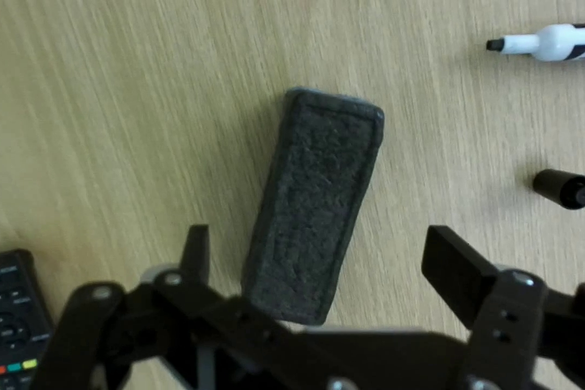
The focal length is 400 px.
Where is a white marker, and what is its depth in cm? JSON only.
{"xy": [549, 43], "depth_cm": 19.3}
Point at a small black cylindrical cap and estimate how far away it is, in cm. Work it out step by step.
Pixel: (557, 188)
Opposite edges: (556, 203), (563, 171)
Apparent size = sqrt((563 - 556)^2 + (203 - 171)^2) = 33 px
Physical size ≈ 1.8 cm
Distance from the camera = focal length * physical size / apparent size = 400 * 1.8 / 33 = 21.8 cm
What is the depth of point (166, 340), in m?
0.116
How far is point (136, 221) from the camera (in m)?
0.252
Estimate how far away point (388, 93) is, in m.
0.219
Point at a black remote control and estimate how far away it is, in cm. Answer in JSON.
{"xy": [4, 329], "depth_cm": 25.1}
